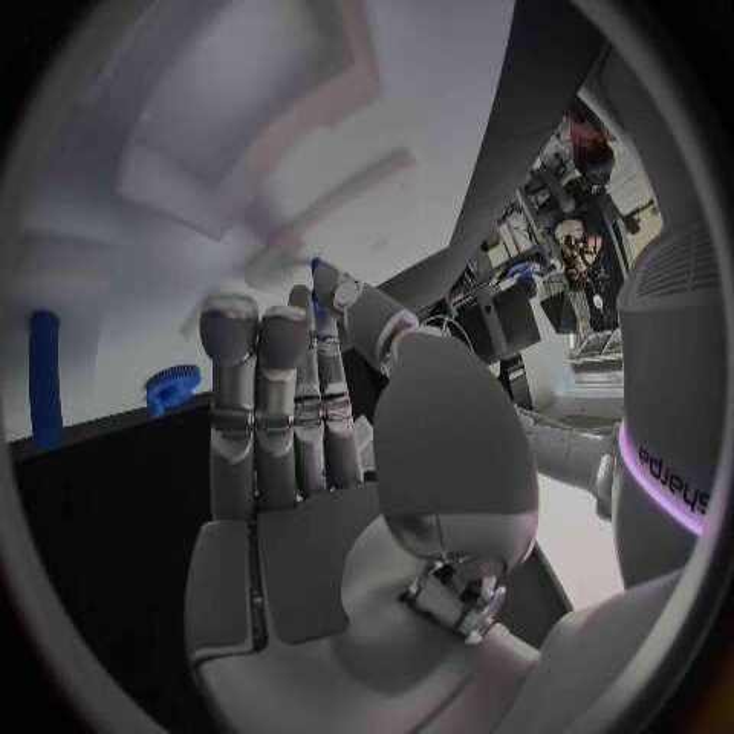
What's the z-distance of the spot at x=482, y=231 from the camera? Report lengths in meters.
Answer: 0.226
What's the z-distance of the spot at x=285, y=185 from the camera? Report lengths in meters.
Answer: 0.071
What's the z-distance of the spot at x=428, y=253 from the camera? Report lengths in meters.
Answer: 0.221
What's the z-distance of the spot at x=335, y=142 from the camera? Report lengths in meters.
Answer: 0.063
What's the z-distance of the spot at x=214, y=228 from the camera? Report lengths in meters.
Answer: 0.069
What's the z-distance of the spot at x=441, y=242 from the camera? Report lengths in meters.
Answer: 0.208
